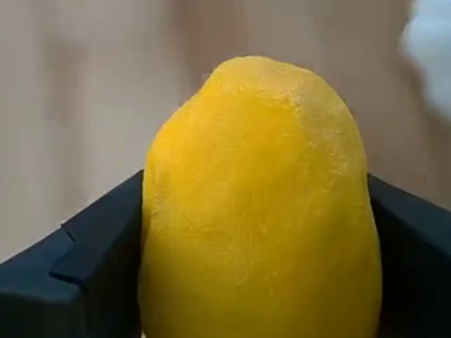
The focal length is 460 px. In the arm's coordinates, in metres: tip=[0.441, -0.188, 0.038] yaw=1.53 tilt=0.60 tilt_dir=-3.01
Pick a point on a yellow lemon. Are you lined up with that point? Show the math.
Yellow lemon: at (260, 210)
Going straight down, the gripper lands at: (247, 196)
Gap right in the image ≈ 0.003 m
Gap up in the image ≈ -0.005 m
Image right, in the arm's axes = (cos(yaw), sin(yaw)) = (cos(1.53), sin(1.53)) = (0.041, 0.999)
Image up, in the arm's axes = (-sin(yaw), cos(yaw)) = (-0.999, 0.041)
Move = gap right × image right + gap up × image up = 0.003 × (0.041, 0.999) + (-0.005) × (-0.999, 0.041) = (0.005, 0.003) m
Goal = tip + move = (0.441, -0.188) + (0.005, 0.003) = (0.446, -0.185) m
Distance to move = √(0.005² + 0.003²) = 0.006 m
Lined up (within 0.02 m)? 0.006 < 0.02, so yes
